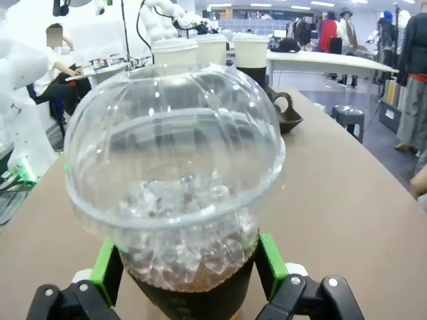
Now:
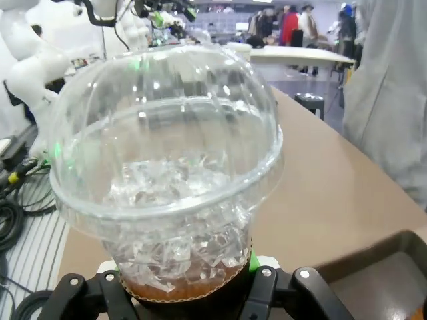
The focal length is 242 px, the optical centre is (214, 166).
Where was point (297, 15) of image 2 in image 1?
[336, 21]
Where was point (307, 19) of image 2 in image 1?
[346, 25]
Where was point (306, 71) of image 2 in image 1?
[345, 82]
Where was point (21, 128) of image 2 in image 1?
[44, 127]
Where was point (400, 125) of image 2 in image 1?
out of view
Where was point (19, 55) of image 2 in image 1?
out of view
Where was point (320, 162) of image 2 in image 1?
[360, 241]
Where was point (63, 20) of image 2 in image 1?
[84, 19]
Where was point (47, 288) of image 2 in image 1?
out of view
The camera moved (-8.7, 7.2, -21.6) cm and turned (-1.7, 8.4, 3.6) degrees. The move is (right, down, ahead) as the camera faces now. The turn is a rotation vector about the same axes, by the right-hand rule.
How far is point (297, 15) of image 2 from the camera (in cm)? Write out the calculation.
In image 1: (336, 21)
Lens distortion: too large to triangulate
Depth ≈ 443.1 cm
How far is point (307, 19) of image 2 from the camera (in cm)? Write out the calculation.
In image 1: (346, 25)
Lens distortion: too large to triangulate
Depth ≈ 408.8 cm
